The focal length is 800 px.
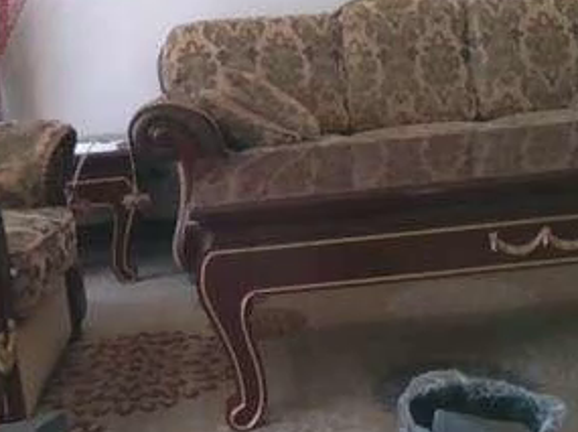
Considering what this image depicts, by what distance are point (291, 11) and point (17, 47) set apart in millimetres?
1245

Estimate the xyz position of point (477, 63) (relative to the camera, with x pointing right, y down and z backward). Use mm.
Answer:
(776, -629, -3436)

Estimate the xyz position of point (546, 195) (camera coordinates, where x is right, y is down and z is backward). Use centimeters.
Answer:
(51.8, -3.9, -167.9)

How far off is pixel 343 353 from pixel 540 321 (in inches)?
22.39

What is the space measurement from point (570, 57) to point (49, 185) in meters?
2.27

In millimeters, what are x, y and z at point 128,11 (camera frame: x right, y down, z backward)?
(-720, -917, -3559)

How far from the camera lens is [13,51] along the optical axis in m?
3.54

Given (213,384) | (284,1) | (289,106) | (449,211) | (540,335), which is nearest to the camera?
(449,211)

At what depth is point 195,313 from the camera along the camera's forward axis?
2.54 metres

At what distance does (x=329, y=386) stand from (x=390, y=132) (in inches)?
61.02

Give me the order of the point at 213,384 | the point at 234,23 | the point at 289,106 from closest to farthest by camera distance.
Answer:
the point at 213,384
the point at 289,106
the point at 234,23

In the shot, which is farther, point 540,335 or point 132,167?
point 132,167

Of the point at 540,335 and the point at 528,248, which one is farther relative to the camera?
the point at 540,335

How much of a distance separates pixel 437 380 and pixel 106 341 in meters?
1.32

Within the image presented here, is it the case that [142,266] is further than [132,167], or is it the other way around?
[142,266]

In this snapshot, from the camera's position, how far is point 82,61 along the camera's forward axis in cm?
357.7

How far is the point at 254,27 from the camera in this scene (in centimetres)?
335.9

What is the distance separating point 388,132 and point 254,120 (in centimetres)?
63.4

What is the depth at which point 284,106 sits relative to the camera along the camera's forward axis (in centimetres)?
296.0

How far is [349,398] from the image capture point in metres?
1.85

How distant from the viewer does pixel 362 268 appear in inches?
65.94

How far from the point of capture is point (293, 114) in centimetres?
296.2

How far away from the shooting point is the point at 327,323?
7.788 ft
